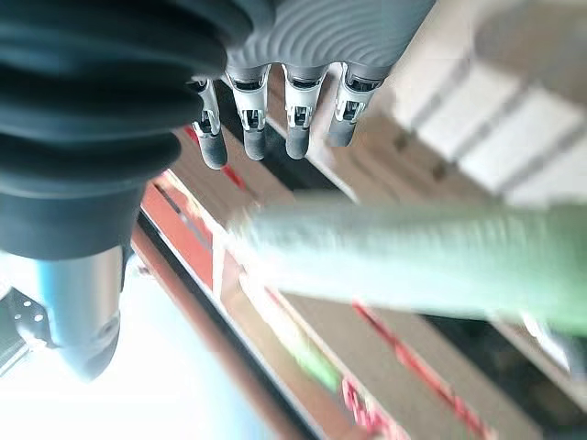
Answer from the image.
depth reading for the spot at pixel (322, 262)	13.7 centimetres
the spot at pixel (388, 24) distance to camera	7.4 centimetres
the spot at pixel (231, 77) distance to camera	12.6 centimetres
